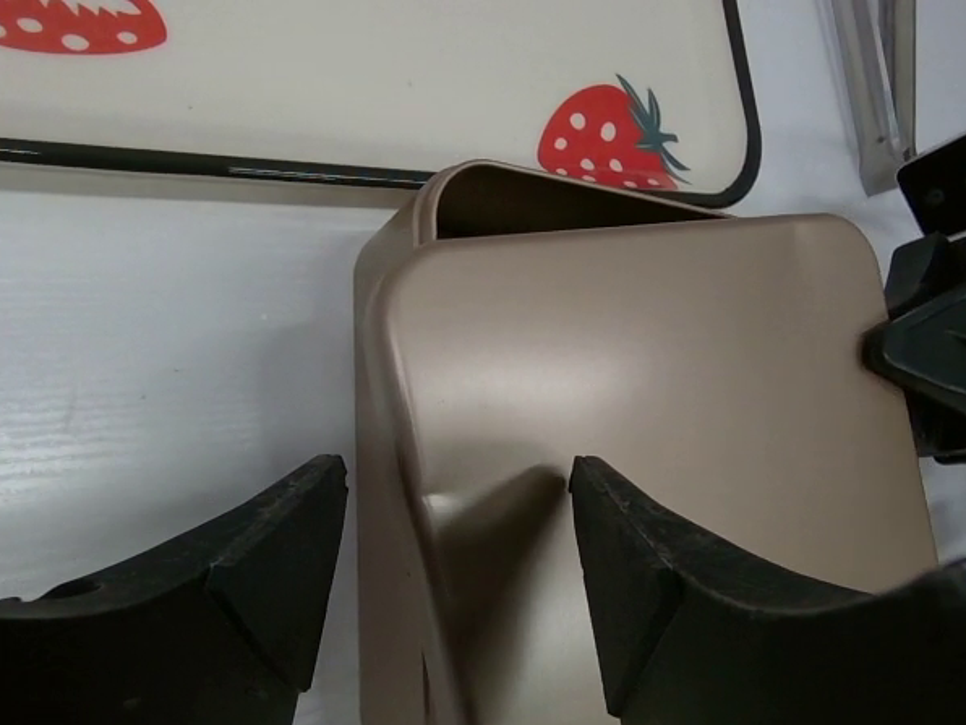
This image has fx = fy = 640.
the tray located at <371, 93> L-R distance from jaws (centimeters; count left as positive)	3.3
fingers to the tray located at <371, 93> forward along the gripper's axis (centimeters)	14.2
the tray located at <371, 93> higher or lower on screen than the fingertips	higher
